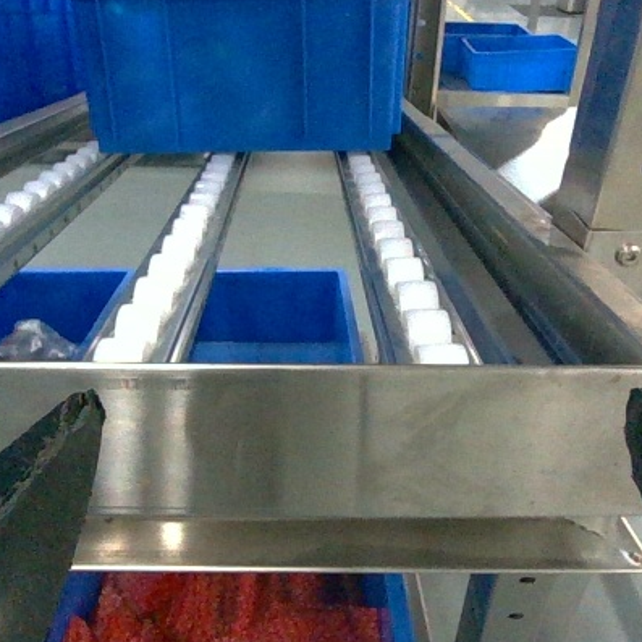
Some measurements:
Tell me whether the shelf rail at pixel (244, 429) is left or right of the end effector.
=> left
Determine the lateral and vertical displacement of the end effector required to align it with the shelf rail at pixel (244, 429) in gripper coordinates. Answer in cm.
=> left 3.2, then down 9.8
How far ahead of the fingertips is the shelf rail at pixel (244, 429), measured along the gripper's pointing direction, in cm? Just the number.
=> 10.0
